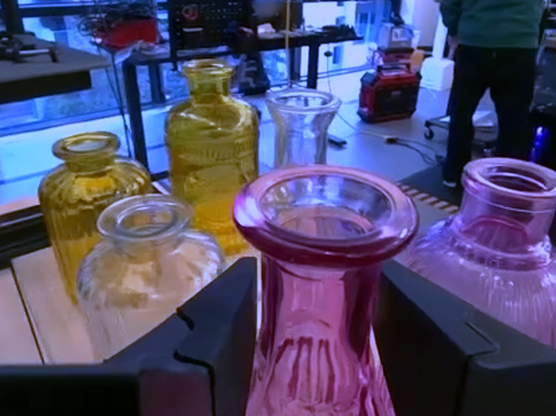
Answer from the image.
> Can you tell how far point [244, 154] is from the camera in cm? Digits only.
28.1
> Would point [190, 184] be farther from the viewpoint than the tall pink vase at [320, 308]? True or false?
True
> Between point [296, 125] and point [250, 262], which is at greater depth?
point [296, 125]
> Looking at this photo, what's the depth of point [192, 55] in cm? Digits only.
216.4
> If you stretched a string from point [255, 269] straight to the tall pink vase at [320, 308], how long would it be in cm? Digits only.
1.7
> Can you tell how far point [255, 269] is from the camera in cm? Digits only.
9.6
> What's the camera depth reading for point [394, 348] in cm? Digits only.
8.7
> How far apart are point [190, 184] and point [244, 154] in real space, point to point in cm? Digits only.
4.0
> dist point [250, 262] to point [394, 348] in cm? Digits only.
3.6
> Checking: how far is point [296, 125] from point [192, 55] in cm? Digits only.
214.2
